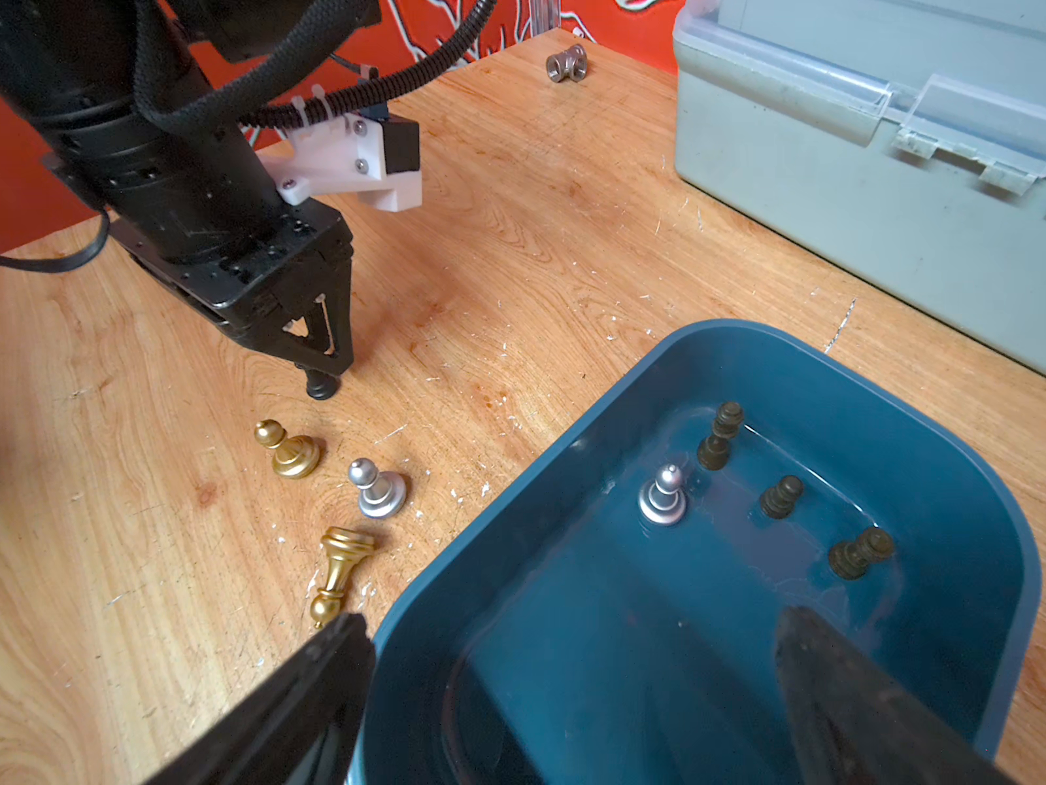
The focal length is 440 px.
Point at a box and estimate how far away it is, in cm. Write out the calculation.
Pixel: (976, 488)
Edge pixels: (444, 552), (1037, 552)
Size in the image = 1037 - 444 = 593 px
True size ≈ 22.2 cm
Depth = focal length × true size / size in the image = 440 × 22.2 / 593 = 16.5 cm
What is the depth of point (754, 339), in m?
0.231
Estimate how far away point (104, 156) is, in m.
0.146
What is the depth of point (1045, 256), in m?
0.240
